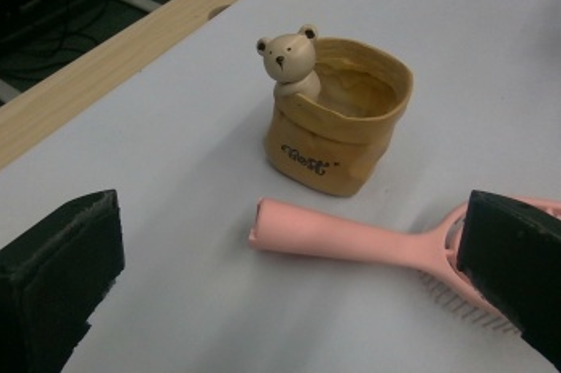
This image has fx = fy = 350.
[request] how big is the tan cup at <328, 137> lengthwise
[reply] 9.5 cm
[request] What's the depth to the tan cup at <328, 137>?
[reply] 19.7 cm
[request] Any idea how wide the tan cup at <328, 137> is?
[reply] 6.1 cm
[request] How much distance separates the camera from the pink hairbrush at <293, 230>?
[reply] 19.5 cm
